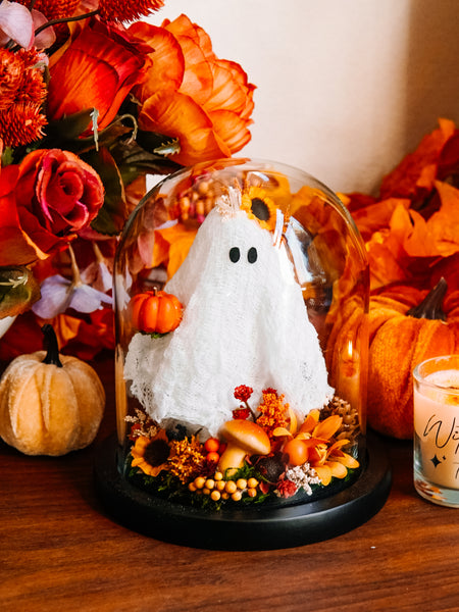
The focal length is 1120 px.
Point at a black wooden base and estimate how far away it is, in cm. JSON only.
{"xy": [244, 518], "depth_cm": 55.6}
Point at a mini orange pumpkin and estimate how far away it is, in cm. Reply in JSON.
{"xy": [156, 311], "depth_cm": 57.8}
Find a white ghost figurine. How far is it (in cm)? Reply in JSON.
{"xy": [231, 330], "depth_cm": 57.7}
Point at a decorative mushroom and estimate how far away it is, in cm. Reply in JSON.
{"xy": [242, 444], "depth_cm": 56.3}
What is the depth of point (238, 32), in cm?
84.8
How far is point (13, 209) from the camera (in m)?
0.567
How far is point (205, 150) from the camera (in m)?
0.685
